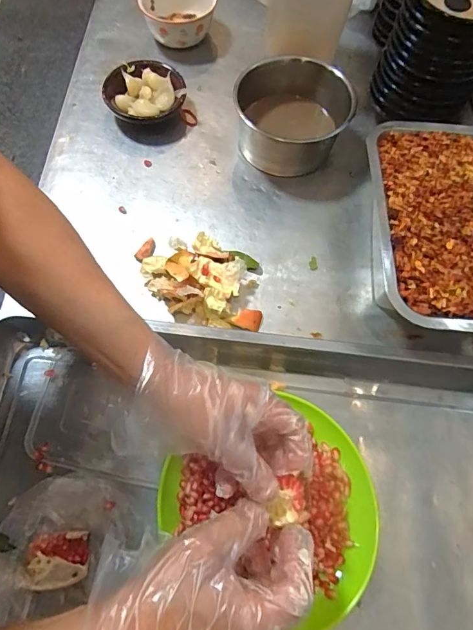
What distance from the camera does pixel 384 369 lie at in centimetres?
45.9

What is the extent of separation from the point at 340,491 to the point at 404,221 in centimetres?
27.1

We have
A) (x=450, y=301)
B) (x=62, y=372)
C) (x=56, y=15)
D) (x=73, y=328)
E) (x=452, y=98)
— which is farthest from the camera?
(x=56, y=15)

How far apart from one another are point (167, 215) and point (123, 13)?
434mm

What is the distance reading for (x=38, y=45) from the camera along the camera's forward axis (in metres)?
1.722

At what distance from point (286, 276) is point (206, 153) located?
0.734 ft

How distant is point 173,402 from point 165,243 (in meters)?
0.267

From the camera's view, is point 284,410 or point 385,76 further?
point 385,76

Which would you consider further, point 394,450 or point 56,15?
point 56,15

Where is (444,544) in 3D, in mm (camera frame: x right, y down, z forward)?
(189, 207, 429)

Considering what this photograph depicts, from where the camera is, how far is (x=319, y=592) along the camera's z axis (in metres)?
0.392

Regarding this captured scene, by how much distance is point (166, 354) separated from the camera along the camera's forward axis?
32.1 cm

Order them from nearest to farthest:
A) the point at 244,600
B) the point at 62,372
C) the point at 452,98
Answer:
the point at 244,600 < the point at 62,372 < the point at 452,98

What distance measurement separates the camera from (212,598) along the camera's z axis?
0.274 metres

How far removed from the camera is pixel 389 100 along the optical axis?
551mm

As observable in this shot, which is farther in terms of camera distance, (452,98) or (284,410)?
(452,98)

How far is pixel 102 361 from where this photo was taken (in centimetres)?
32.9

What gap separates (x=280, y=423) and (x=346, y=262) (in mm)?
261

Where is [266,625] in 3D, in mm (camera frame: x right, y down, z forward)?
(16, 184, 277)

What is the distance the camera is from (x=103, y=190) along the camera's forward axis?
0.543 meters

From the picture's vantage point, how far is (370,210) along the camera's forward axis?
0.553 m

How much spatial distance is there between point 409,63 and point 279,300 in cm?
33.4

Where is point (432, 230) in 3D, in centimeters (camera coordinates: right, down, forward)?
(19.8, -8.9, 43.0)
